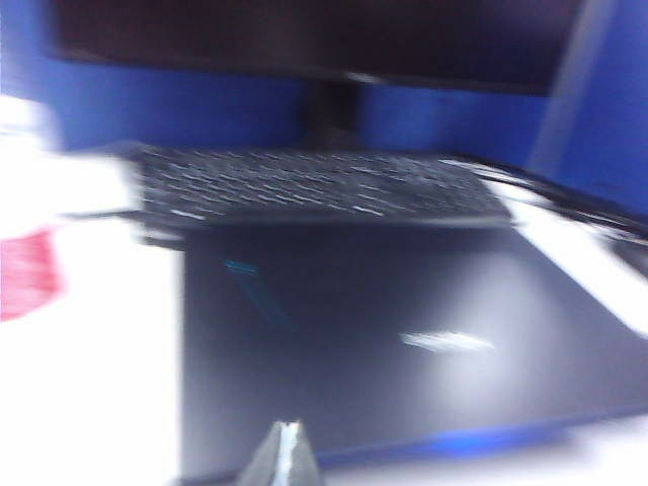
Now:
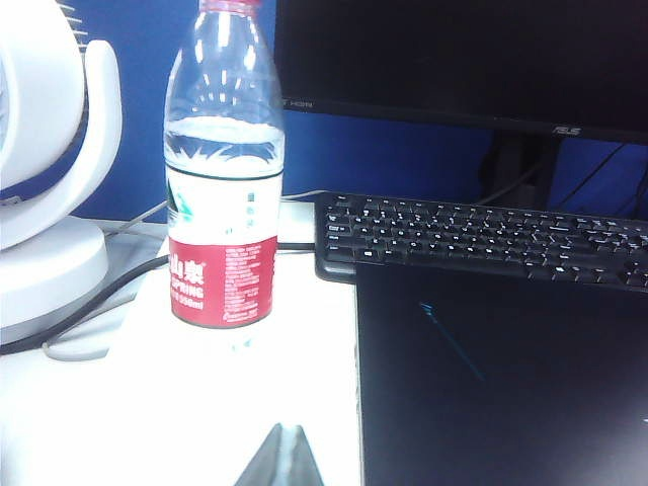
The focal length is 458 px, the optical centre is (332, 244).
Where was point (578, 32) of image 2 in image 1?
out of view
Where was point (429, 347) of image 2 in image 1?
[245, 304]
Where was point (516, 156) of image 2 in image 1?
[325, 104]
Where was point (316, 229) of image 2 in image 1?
[130, 194]
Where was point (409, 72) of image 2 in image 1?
[206, 24]
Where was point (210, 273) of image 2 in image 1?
out of view
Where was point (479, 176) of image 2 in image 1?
[296, 123]
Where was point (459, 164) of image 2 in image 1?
[277, 111]
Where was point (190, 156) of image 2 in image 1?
out of view
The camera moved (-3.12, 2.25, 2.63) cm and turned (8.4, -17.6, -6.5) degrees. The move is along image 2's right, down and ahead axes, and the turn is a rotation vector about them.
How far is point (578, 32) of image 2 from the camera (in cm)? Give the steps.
Same point in image 1: out of view, so can't triangulate
Estimated depth ≈ 43.9 cm
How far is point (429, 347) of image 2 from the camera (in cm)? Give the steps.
Same point in image 1: (245, 304)
Lens distortion: small
Without the rotation = (245, 304) rotated by (-8.4, 17.6, 6.5) degrees = (376, 371)
Disparity in x = 376 - 429 = -53 px
Pixels from centre = 376 - 332 = 44 px
Depth = (focal length * move right - pixels from centre * move ahead) / disparity = (458 * (-3.12) - 44 * 2.63) / (-53) = (-1428.96 - 115.72) / (-53) = -1544.68 / (-53) = 29.1 cm
